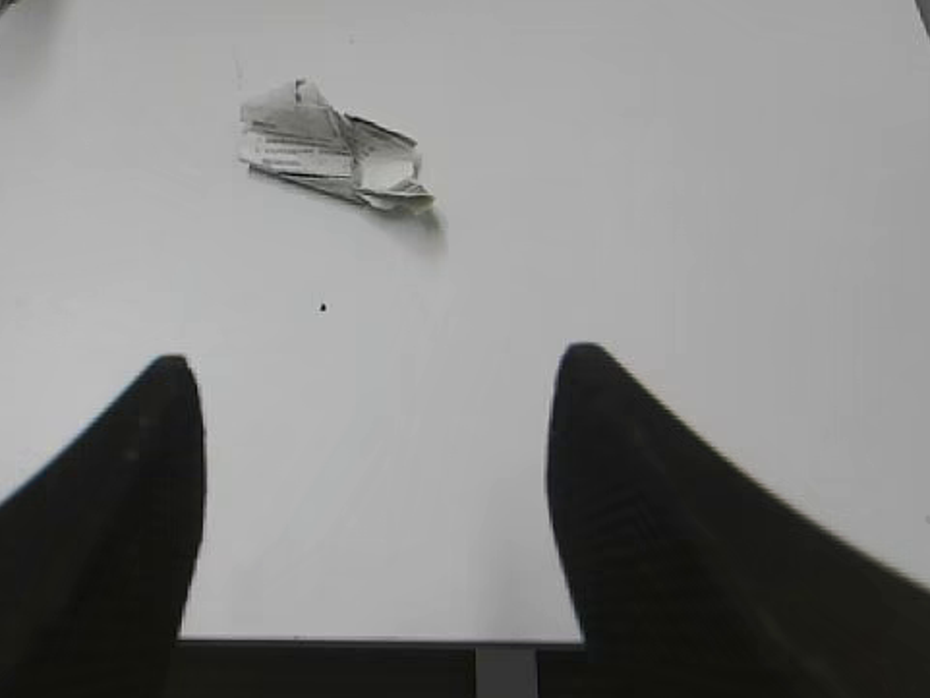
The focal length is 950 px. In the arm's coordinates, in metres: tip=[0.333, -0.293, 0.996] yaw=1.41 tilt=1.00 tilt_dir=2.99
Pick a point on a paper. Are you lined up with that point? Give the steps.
Paper: pixel (333, 153)
Spot straight below the gripper: (380, 670)
Offset right in the image: about -0.016 m
Offset up in the image: about 0.193 m
Image right, in the arm's axes = (cos(yaw), sin(yaw)) = (cos(1.41), sin(1.41)) = (0.160, 0.987)
Image up, in the arm's axes = (-sin(yaw), cos(yaw)) = (-0.987, 0.160)
Move = offset right * image right + offset up * image up = -0.016 * (0.160, 0.987) + 0.193 * (-0.987, 0.160) = (-0.193, 0.015) m
New position = tip + move = (0.333, -0.293) + (-0.193, 0.015) = (0.140, -0.278) m
Distance to move = sqrt((-0.193)^2 + 0.015^2) = 0.194 m
Lined up (within 0.02 m)? 0.194 >= 0.02, so no
